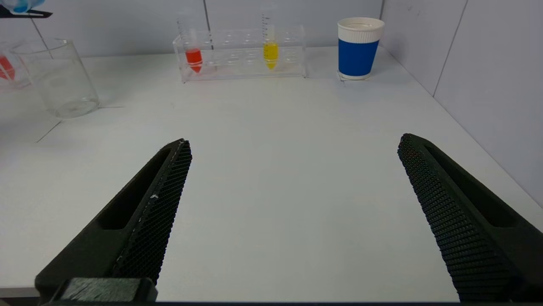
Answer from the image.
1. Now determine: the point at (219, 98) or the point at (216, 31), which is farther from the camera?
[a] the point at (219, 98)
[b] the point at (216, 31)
[b]
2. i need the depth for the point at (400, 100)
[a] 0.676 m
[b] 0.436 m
[b]
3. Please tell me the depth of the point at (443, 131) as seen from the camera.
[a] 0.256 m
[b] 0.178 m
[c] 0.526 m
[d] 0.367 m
[d]
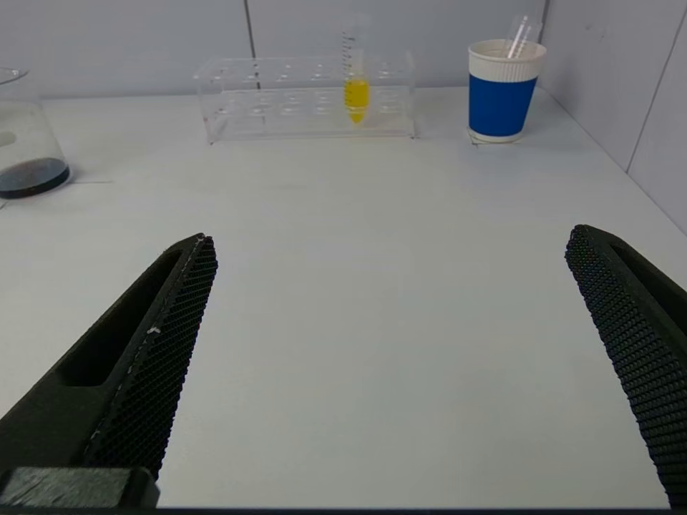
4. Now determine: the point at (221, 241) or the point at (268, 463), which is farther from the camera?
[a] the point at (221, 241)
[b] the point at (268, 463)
[a]
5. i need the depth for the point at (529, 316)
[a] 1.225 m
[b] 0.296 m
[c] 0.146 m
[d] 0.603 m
[b]
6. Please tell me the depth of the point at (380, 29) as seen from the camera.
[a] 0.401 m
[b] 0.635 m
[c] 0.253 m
[b]
